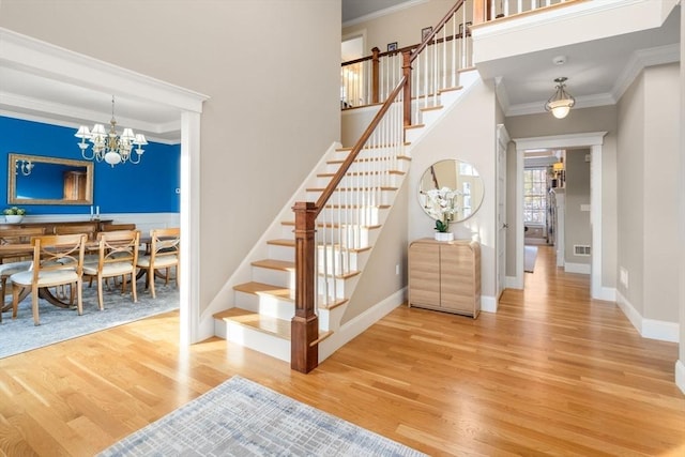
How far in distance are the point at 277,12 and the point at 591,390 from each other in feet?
15.0

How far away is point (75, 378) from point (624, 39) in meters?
5.06

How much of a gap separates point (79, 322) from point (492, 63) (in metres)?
5.03

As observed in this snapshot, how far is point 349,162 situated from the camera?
2955mm

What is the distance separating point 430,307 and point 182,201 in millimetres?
2863

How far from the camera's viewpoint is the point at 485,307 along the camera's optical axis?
3.88 metres

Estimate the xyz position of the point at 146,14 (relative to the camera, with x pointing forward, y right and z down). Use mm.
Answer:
(2520, -1512, -1648)

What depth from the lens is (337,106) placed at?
4.84 meters

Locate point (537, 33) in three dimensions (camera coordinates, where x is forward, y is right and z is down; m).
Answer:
(2.98, 1.78, -1.78)

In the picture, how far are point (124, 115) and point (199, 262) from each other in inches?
188

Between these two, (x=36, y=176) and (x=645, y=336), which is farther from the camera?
(x=36, y=176)

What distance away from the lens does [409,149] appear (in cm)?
434

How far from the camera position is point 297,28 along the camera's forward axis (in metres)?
4.03

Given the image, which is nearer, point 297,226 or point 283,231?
point 297,226

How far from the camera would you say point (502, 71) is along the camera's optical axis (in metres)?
3.49

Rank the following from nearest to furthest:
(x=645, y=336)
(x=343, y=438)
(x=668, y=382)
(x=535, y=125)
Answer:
(x=343, y=438), (x=668, y=382), (x=645, y=336), (x=535, y=125)

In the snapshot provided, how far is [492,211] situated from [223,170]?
9.93 feet

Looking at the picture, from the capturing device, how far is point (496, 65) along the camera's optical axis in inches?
133

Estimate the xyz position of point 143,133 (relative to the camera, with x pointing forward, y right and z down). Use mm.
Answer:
(6781, -4114, -1974)

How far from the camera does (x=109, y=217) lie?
21.6 feet

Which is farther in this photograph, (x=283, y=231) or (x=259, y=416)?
(x=283, y=231)

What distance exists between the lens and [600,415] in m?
1.92

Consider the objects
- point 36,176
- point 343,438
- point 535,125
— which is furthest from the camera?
point 36,176
